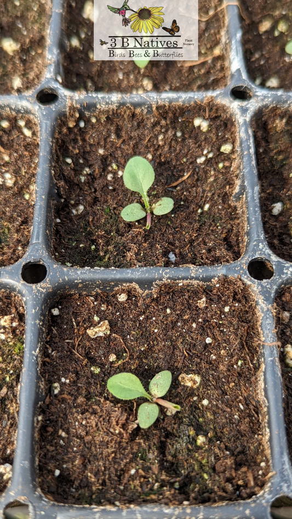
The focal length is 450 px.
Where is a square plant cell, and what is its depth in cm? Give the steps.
Pixel: (198, 385)
Endpoints: (39, 474), (257, 328)
Apparent size = √((257 − 39)² + (474 − 328)²) = 262 px
Actual size ≈ 5.5 cm
Depth = focal length × actual size / apparent size = 450 × 5.5 / 262 = 9.4 cm
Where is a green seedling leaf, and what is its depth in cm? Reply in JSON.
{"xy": [126, 386], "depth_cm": 9.0}
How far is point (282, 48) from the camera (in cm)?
12.5
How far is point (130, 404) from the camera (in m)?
0.094
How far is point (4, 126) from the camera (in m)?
0.115
